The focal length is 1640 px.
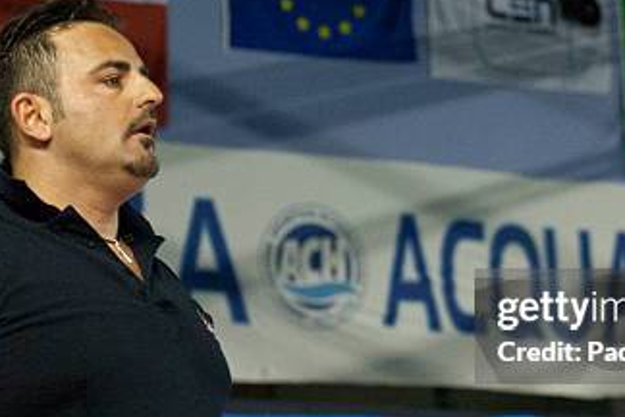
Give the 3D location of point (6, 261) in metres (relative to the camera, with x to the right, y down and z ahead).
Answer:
(-0.39, 0.07, 2.12)

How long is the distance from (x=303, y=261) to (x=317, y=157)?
0.56 meters

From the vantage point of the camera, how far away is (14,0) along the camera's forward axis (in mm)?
7807

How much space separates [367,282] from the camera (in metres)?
8.55

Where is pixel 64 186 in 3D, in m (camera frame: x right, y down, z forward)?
(-0.34, -0.03, 2.27)

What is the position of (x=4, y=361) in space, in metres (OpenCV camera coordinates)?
(-0.38, 0.19, 2.07)

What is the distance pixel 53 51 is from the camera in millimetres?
2279

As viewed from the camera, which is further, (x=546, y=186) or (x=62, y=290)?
(x=546, y=186)

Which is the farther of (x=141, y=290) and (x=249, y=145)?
(x=249, y=145)

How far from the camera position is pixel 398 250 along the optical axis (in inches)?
342

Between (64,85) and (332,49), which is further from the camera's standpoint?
(332,49)

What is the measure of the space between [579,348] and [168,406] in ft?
24.3

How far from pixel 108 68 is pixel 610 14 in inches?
307

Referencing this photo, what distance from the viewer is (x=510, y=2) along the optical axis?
939cm

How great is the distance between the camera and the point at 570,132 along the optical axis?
9475 millimetres

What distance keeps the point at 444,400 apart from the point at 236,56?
238 centimetres

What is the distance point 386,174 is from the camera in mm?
8756

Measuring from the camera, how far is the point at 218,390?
89.0 inches

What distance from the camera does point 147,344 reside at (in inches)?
84.8

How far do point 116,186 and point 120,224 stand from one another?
0.14 m

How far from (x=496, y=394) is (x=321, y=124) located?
195cm
